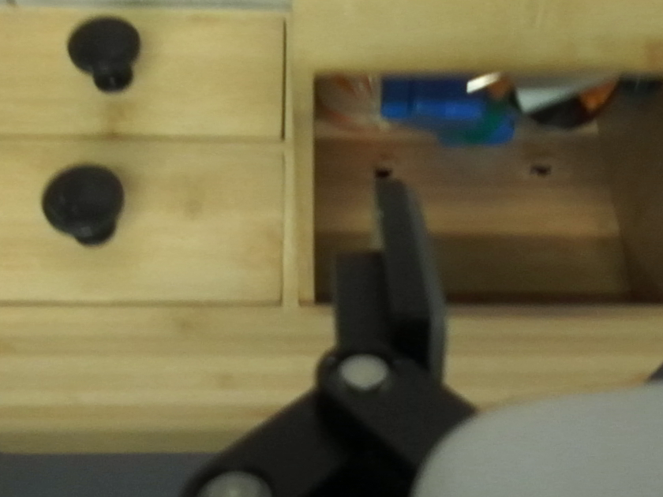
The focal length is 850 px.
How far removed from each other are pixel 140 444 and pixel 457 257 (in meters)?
0.222

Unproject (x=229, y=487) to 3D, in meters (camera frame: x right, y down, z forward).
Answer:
(-0.012, 0.027, 0.100)

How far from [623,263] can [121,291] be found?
0.733 ft

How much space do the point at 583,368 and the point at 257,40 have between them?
21.4 centimetres

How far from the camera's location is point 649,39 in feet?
0.775

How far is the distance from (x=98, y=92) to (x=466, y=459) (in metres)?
0.335

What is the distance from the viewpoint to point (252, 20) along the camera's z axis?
1.326 feet

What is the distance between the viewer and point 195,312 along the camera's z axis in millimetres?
337

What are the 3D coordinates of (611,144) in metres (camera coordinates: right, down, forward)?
(0.135, -0.050, 0.405)

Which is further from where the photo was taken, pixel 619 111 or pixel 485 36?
pixel 619 111

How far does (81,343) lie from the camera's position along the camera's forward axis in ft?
1.164

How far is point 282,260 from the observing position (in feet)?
1.130

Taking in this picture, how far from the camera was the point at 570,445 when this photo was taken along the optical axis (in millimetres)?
79

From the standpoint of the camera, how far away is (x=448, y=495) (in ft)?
0.250

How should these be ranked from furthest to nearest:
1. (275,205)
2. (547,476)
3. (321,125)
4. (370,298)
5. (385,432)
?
(321,125)
(275,205)
(370,298)
(385,432)
(547,476)

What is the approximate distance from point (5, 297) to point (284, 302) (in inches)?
4.25

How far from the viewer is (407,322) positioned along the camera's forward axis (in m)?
0.113

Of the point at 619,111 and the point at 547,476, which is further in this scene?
the point at 619,111

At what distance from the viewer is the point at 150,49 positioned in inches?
15.48

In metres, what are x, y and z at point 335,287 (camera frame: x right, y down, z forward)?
(0.001, 0.006, 0.132)

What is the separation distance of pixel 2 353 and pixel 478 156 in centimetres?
23.8

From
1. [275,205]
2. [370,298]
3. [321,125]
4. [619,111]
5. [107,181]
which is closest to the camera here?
[370,298]

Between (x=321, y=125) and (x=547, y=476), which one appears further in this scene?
(x=321, y=125)
